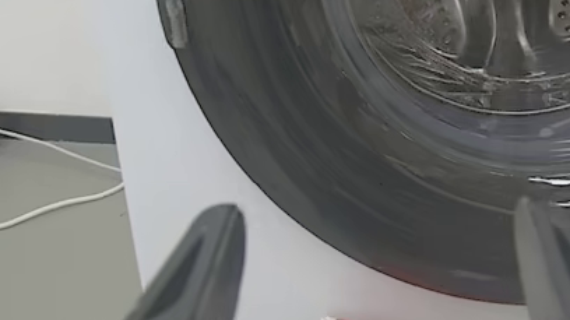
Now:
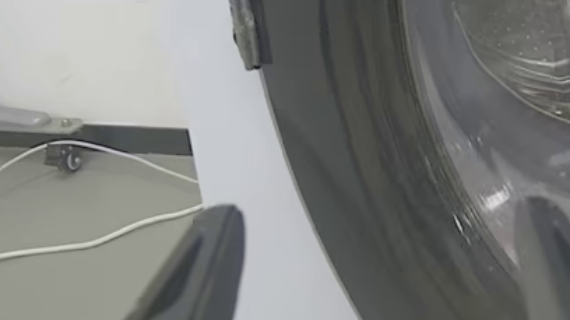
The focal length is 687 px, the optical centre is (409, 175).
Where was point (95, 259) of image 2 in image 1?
[7, 240]
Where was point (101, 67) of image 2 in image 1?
[13, 56]
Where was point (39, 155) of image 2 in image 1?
out of view
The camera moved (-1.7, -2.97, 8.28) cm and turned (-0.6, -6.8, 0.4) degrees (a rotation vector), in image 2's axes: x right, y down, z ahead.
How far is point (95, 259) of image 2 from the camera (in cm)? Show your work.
Same point in image 1: (7, 240)
Lens distortion: small
Without the rotation = (7, 240) rotated by (0.6, 6.8, -0.4) degrees = (111, 232)
Shift in y = 232 - 259 = -27 px
Pixels from centre = 232 - 175 = 57 px
Depth = (focal length · move down - pixels from centre · move ahead) / shift = (687 · (-2.97) - 57 · 8.28) / (-27) = (-2040.39 - 471.96) / (-27) = -2512.35 / (-27) = 93.0 cm
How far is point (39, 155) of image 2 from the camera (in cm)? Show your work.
Same point in image 1: out of view, so can't triangulate
Depth by eye ≈ 117.4 cm
